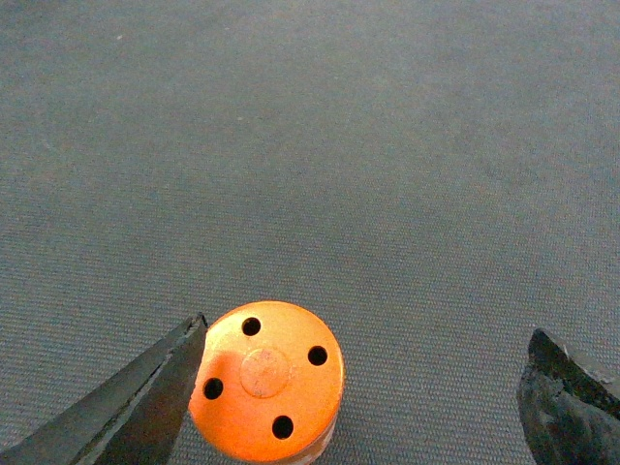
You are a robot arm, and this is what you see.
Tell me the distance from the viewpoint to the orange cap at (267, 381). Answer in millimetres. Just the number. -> 106
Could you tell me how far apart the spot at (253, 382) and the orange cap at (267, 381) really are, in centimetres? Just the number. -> 0.4
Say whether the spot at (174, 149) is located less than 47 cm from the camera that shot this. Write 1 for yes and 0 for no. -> 1
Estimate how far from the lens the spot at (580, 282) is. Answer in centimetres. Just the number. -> 21.8
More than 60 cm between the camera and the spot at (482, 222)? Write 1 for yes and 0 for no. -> 0
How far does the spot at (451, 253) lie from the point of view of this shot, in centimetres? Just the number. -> 22.9
